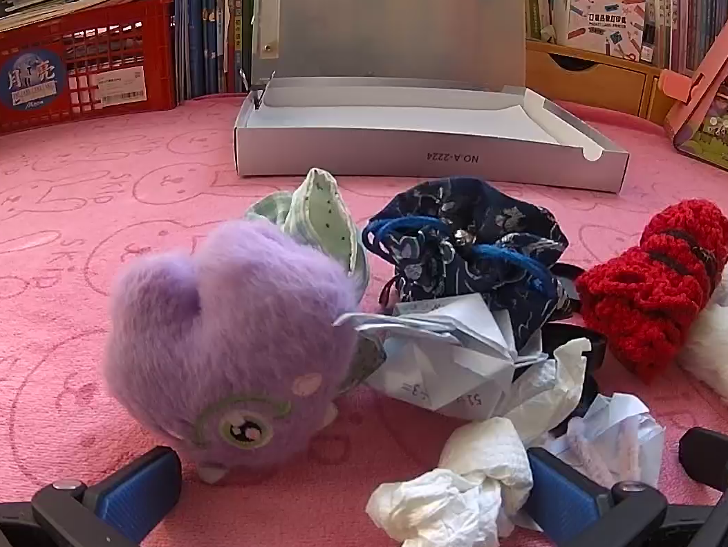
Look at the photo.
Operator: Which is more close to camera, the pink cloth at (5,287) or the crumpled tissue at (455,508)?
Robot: The crumpled tissue.
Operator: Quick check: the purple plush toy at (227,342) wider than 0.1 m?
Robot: No.
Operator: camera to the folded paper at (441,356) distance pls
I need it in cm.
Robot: About 13.7 cm.
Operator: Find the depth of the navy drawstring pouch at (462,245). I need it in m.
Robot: About 0.143 m.
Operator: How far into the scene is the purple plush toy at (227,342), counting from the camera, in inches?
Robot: About 5.1 in.
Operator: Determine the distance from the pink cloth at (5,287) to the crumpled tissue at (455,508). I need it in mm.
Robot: About 249 mm.
